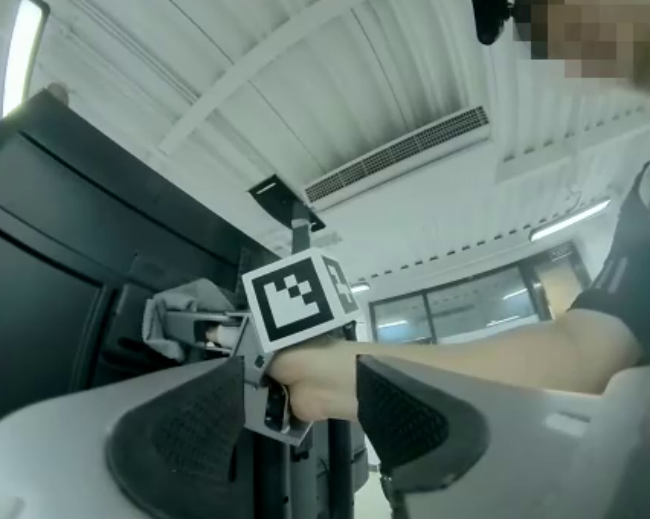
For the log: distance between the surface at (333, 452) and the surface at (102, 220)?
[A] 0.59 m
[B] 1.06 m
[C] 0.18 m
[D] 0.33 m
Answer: A
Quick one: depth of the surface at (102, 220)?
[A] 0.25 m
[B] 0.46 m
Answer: A
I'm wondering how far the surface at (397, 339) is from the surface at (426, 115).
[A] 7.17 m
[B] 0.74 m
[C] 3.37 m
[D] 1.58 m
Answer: C
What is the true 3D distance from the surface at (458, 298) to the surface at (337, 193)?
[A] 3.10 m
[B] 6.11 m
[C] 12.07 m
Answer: A
